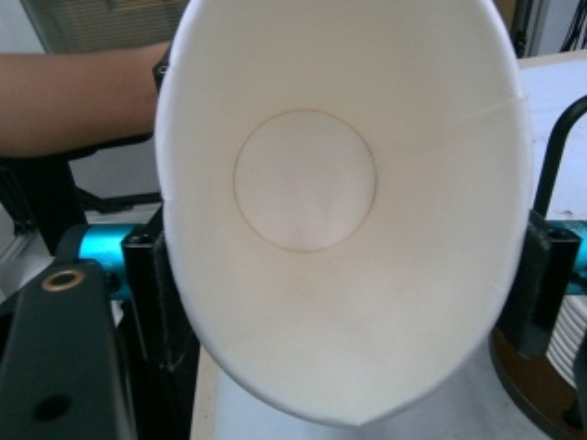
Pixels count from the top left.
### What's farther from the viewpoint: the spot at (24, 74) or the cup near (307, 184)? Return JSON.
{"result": "spot at (24, 74)"}

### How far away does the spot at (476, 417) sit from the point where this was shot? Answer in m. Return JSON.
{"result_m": 0.188}

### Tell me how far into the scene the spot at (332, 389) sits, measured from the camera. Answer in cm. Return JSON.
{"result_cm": 8.6}

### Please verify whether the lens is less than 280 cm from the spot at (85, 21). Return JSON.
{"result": true}

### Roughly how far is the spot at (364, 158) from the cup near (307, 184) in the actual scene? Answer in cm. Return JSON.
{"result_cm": 2.4}

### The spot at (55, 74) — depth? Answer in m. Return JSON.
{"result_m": 0.314}

